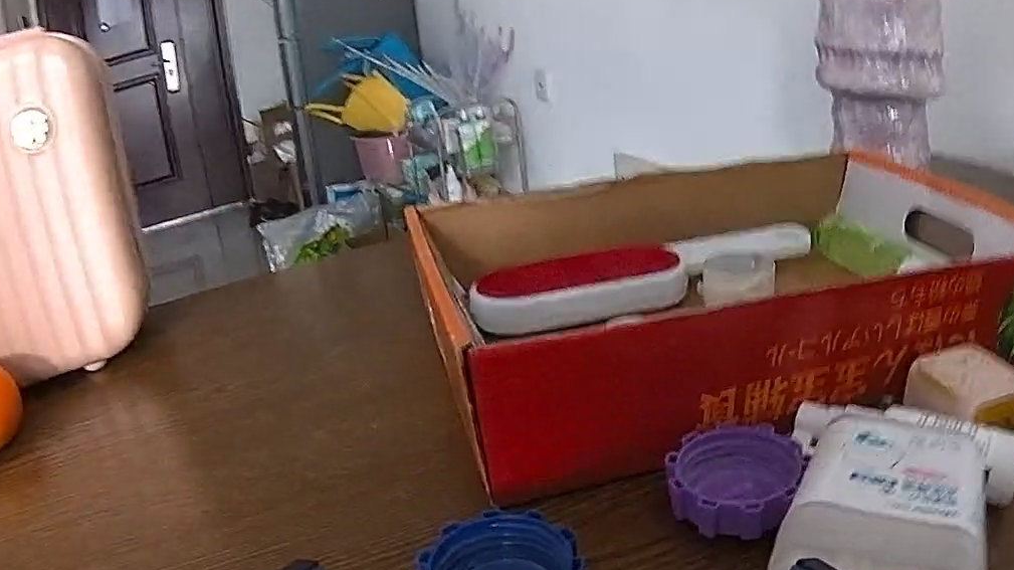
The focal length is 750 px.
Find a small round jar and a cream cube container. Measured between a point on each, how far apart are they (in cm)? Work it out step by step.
Small round jar: at (732, 276), depth ≈ 43.2 cm
Cream cube container: at (971, 387), depth ≈ 28.6 cm
Offset in the image plane ≈ 9.8 cm
Depth offset = 43.2 - 28.6 = 14.6 cm
Distance = √(offset in the image plane² + depth offset²) = √(9.8² + 14.6²) = 17.6 cm
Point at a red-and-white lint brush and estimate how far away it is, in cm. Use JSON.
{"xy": [579, 287], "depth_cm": 43.0}
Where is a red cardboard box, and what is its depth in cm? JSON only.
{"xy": [765, 397], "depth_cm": 30.6}
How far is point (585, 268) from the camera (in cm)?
44.9
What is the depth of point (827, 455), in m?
0.239
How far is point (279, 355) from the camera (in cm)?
44.9
